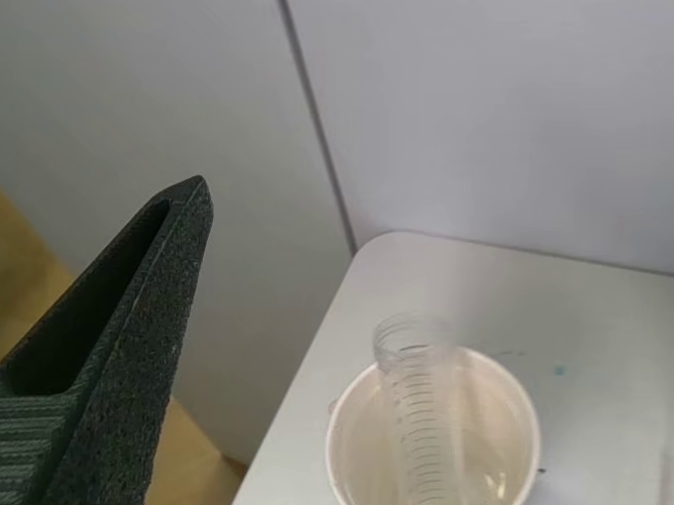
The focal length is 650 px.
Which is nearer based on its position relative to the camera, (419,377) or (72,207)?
(419,377)

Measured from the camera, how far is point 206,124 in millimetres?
479

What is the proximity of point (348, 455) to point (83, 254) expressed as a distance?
24.80 inches

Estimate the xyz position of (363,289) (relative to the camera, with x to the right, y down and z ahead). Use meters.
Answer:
(0.019, 0.024, 0.430)

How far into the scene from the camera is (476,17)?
30.0 centimetres

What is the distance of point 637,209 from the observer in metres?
0.346

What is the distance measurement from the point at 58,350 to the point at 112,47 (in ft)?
1.372

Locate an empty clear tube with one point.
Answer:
(424, 420)

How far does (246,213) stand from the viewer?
55.2 cm

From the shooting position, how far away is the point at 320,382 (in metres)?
0.394

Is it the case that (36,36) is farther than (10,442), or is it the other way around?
(36,36)

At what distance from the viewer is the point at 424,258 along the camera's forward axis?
43.4 centimetres

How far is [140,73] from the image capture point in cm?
46.9

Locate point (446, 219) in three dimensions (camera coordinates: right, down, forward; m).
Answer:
(0.074, -0.022, 0.427)

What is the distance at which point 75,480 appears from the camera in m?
0.076

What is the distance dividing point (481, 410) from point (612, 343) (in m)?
0.139

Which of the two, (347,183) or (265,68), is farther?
(347,183)

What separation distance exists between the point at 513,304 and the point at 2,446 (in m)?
0.349
